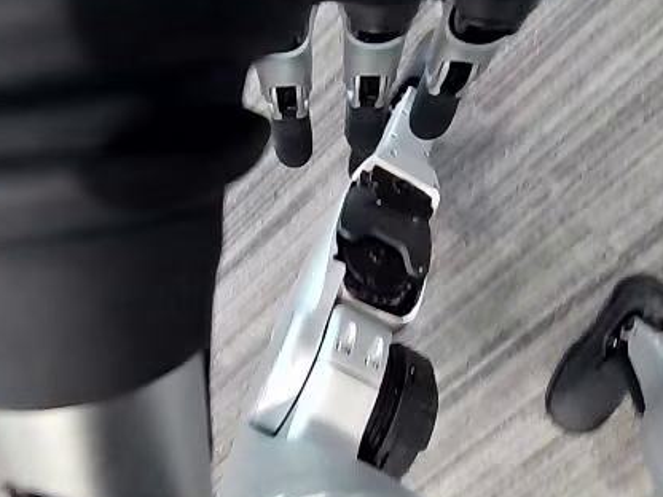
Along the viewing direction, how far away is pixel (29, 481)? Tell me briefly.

The depth is 6.9 centimeters.

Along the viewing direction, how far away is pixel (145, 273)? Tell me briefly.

The depth is 6.1 centimeters.

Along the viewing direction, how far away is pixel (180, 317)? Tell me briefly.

The depth is 6.8 centimeters.

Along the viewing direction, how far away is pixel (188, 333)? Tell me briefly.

The depth is 7.1 centimeters.

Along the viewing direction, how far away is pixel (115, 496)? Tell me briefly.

The depth is 7.2 centimeters.

